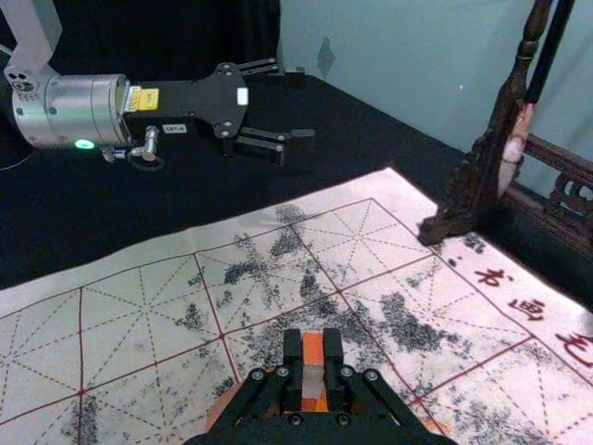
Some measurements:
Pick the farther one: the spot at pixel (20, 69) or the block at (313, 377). spot at pixel (20, 69)
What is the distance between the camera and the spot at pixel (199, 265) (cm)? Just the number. 33.1
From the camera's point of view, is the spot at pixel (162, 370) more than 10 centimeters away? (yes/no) Yes.
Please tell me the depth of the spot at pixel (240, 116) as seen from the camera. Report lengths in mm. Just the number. 281
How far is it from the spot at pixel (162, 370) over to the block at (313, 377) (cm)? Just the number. 14.3
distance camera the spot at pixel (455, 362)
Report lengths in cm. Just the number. 24.1
